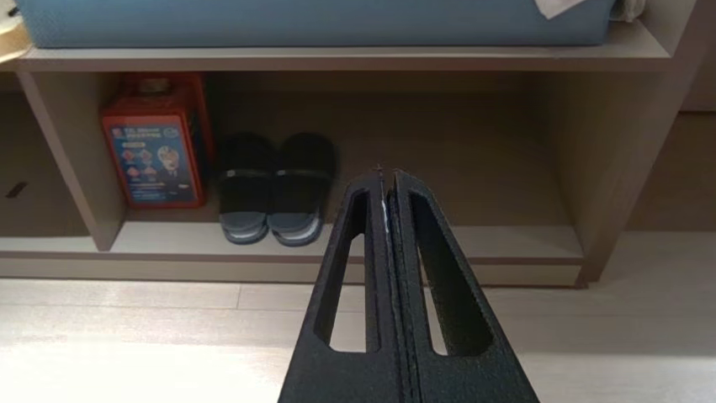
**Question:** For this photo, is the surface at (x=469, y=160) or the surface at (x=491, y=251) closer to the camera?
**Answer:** the surface at (x=491, y=251)

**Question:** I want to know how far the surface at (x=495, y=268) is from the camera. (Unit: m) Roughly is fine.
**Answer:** 0.91 m

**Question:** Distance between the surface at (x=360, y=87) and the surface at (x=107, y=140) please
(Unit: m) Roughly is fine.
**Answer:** 0.58 m

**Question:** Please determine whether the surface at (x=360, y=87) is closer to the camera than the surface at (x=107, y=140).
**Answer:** no

